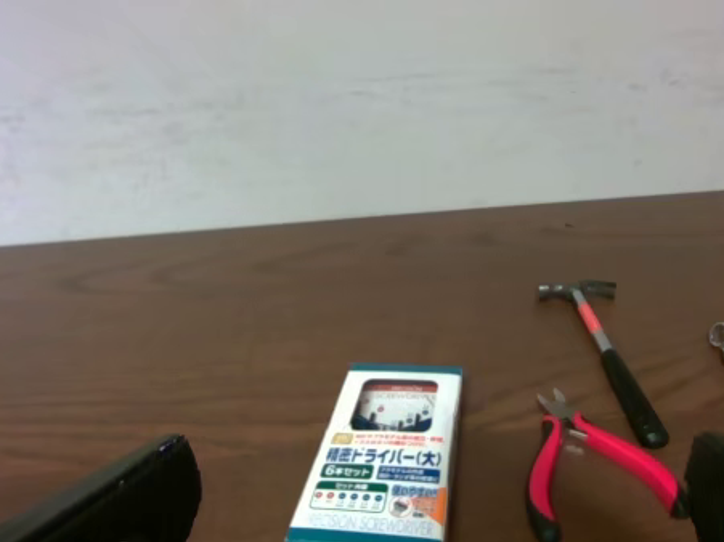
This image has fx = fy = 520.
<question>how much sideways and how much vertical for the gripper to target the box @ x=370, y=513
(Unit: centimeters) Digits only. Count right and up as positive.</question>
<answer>[-3.1, -13.6]</answer>
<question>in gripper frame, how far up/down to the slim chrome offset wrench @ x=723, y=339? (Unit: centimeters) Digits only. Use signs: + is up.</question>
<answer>-12.6</answer>
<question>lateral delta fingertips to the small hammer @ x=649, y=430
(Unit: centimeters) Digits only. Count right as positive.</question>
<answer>12.7</answer>
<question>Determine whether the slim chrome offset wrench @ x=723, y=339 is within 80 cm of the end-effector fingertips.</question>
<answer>yes</answer>
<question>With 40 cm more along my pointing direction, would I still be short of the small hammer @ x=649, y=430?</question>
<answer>no</answer>
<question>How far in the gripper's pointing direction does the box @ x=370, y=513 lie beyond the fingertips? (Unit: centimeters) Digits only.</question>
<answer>11.3</answer>
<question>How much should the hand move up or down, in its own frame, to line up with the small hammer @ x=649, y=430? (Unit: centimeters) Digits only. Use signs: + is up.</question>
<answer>-13.3</answer>
